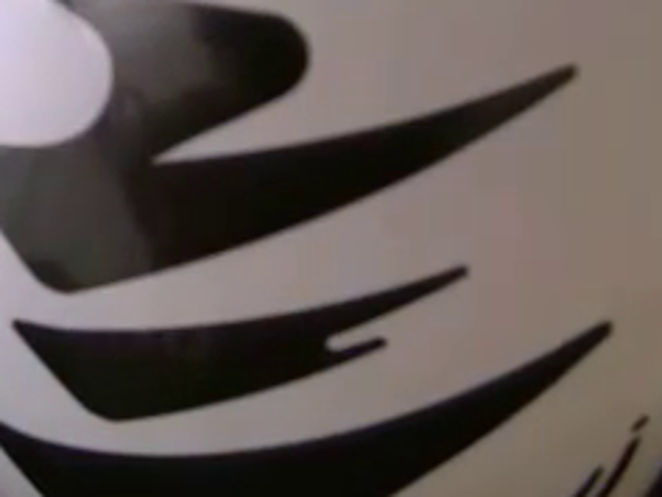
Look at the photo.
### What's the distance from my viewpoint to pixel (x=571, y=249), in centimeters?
Approximately 6.0 cm.

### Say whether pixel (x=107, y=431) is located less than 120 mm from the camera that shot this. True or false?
True

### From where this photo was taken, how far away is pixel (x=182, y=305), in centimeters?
That's 5.8 cm.

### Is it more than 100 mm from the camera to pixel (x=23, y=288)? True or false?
False

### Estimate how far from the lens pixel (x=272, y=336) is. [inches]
That's 2.3 in.

